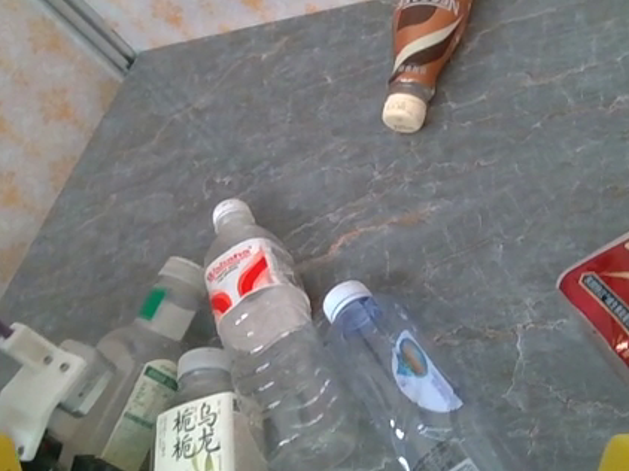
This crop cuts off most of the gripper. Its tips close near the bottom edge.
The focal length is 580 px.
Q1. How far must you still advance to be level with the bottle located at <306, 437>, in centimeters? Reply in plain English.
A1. The bottle located at <306, 437> lies ahead of the gripper tips, along the gripper axis, by 20.7 centimeters.

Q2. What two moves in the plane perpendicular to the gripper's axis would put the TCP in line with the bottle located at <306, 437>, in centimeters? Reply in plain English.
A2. Aligning the claw with the bottle located at <306, 437> in the end effector's frame takes 0.1 centimeters left and 19.8 centimeters down.

